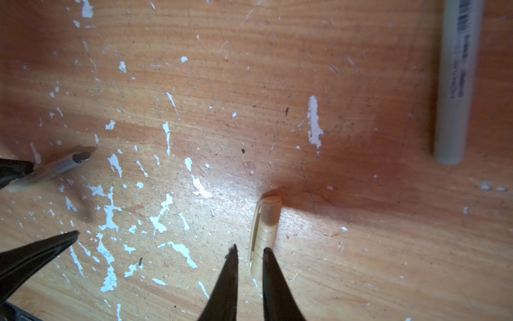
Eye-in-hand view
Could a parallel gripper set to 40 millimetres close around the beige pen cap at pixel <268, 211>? Yes
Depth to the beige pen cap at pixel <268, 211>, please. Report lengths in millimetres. 117 millimetres
